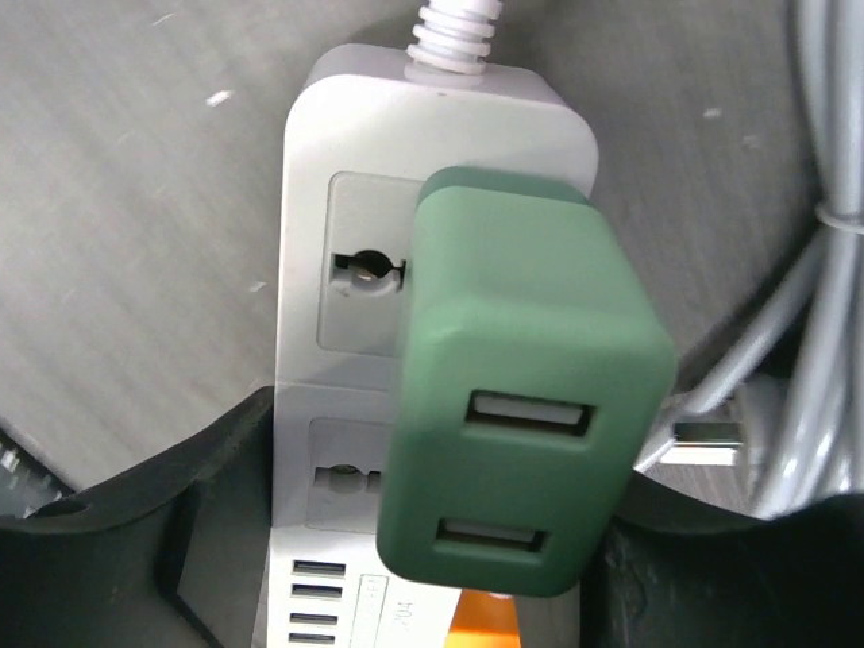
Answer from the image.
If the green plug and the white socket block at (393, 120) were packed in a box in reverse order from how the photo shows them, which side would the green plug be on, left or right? Left.
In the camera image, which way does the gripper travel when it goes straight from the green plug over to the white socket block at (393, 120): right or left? Left.
